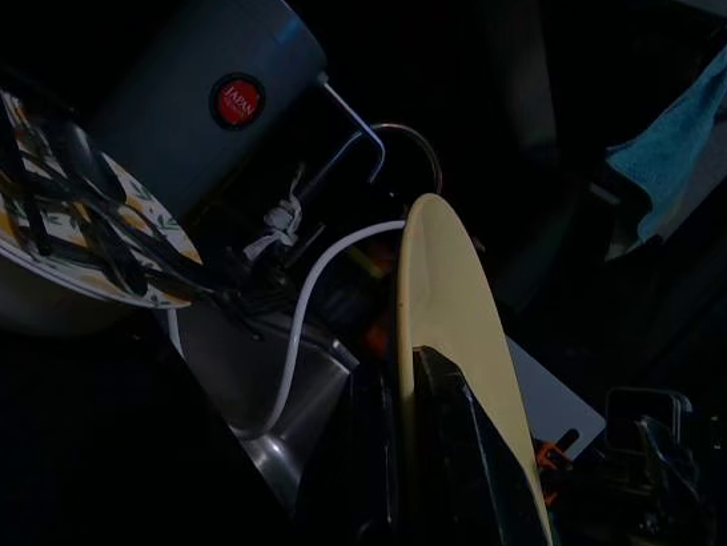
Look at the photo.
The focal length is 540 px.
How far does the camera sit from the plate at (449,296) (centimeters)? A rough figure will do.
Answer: 21cm.
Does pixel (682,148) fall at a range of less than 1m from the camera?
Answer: Yes.
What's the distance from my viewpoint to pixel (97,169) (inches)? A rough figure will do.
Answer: 12in.
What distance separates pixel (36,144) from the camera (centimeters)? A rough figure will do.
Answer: 27cm.
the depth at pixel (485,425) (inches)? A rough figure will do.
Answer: 3in.
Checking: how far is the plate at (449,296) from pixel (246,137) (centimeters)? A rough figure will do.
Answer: 30cm.
